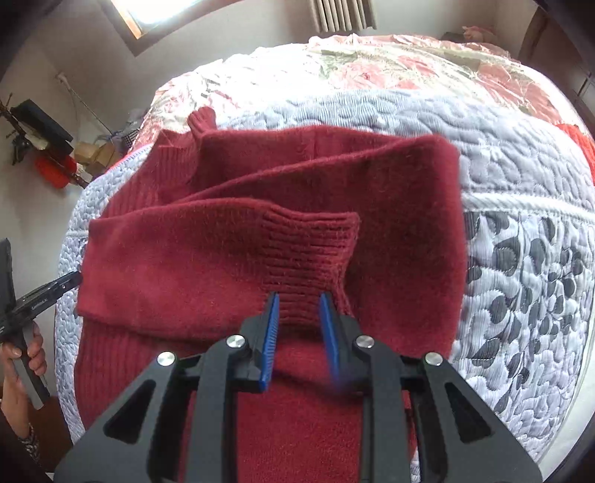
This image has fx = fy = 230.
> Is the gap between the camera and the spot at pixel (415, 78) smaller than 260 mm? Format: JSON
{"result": false}
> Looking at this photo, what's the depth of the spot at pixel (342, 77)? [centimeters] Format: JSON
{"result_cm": 57.7}
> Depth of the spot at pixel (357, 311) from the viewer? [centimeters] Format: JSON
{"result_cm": 13.2}
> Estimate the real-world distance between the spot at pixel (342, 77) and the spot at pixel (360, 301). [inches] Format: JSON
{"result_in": 28.6}
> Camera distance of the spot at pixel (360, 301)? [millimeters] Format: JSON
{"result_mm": 133}
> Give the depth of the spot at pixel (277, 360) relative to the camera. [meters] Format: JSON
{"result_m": 0.145}
